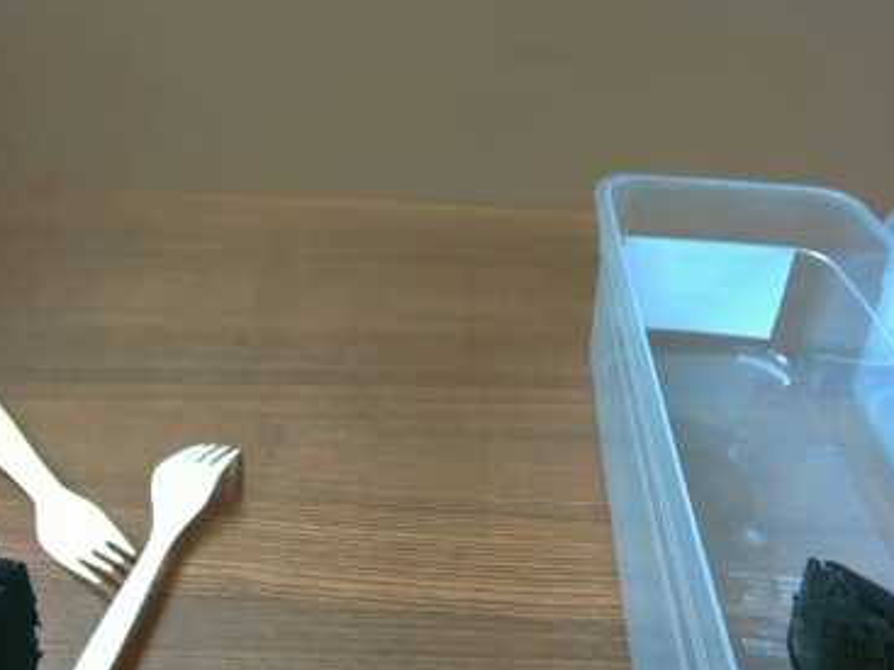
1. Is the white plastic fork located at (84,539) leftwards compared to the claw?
Yes
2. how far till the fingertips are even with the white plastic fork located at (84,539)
17.1 cm
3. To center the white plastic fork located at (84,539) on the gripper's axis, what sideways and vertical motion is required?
Left: 13.3 cm, down: 14.3 cm
